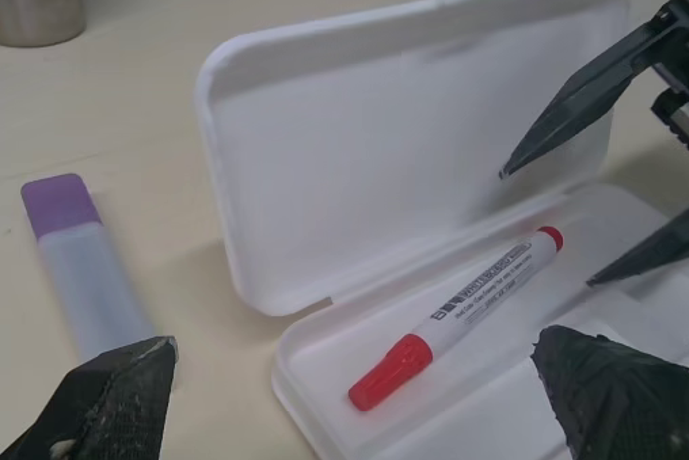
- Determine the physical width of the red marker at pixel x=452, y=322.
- About 0.014 m, judging by the image.
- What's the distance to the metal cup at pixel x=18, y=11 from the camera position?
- 0.344 m from the camera.
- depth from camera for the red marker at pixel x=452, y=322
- That's 0.213 m.
